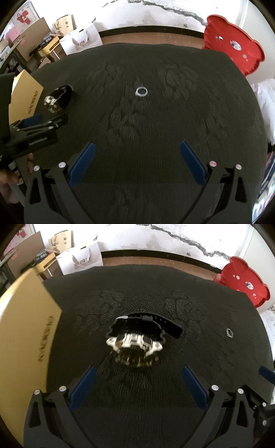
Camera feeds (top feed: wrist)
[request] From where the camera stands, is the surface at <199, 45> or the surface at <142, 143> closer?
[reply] The surface at <142, 143> is nearer the lens.
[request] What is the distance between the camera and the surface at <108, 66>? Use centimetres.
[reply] Roughly 22.7 cm from the viewpoint.
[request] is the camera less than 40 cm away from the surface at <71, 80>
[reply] Yes
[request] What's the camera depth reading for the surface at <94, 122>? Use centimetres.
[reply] Around 17.3 cm.
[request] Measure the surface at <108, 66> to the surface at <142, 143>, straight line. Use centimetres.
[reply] About 18.9 cm, straight-line.
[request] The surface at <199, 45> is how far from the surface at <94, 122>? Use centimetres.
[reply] Best guess: 141.0 cm.
